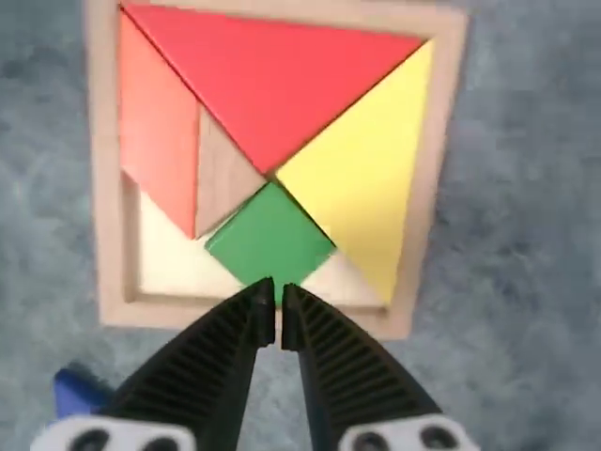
### Which vertical direction in the frame gets the yellow triangle at (376, 179) over to the red triangle at (268, 85)?
Up

### Is the green square under 2 centimetres across? Write 1 for yes and 0 for no.
0

### Compared with the small tan triangle at (223, 173), is the yellow triangle at (376, 179) on the right or the left in the picture?
Right

### Starting at the red triangle at (268, 85) in the picture, would you move down or up to reach the green square?
Down

### Starting at the red triangle at (268, 85) in the picture, would you move down or up to reach the square wooden tray at (101, 169)?
Down

### what move in the camera's directions, left/right, up/down and forward/back, gets the small tan triangle at (223, 173) to where the square wooden tray at (101, 169) is? Round it.
Left: 4 centimetres, then up: 0 centimetres, then back: 0 centimetres

### Someone wants to drag the square wooden tray at (101, 169) to the red triangle at (268, 85). Do they drag it right or left in the picture?
Right

